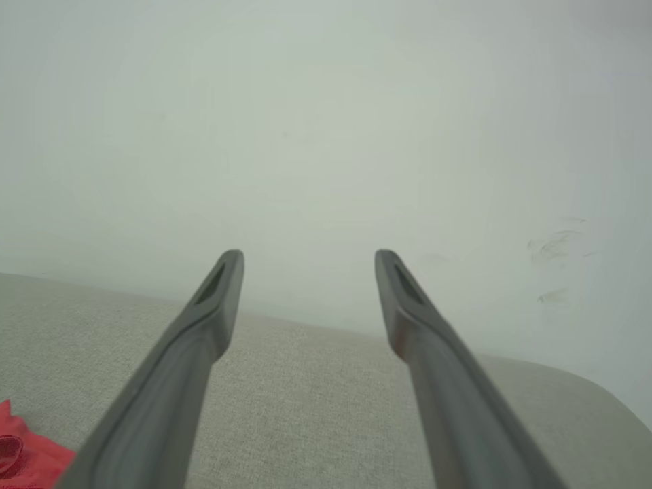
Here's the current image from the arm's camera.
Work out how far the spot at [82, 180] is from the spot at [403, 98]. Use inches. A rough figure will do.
26 in

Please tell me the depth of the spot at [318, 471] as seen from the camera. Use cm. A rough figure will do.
27 cm

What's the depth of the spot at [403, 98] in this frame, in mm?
548 mm

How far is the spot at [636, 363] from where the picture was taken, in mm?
612 mm

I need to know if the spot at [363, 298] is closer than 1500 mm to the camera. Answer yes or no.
yes

